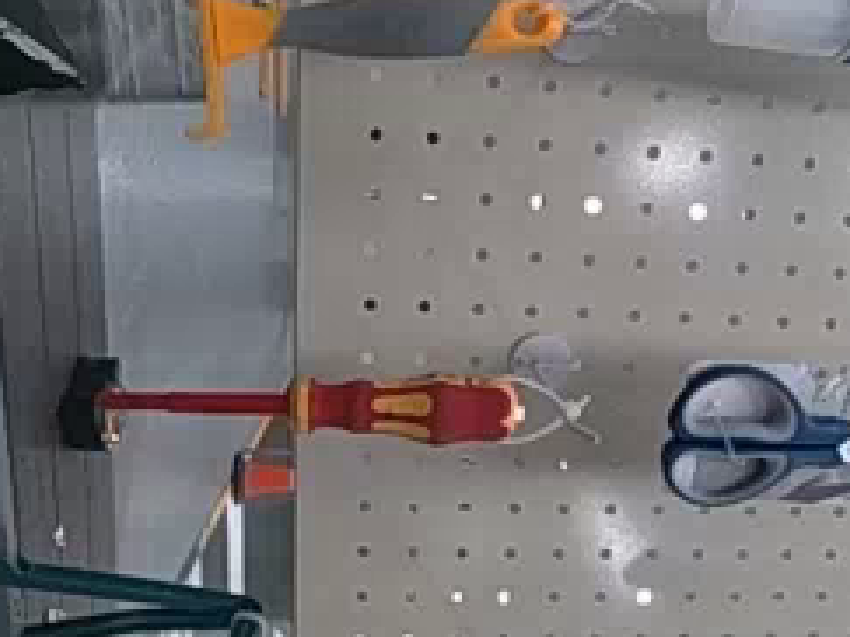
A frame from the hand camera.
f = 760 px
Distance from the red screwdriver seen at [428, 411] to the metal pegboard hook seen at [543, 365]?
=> ~10.5 centimeters
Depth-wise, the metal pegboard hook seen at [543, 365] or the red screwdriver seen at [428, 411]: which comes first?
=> the red screwdriver
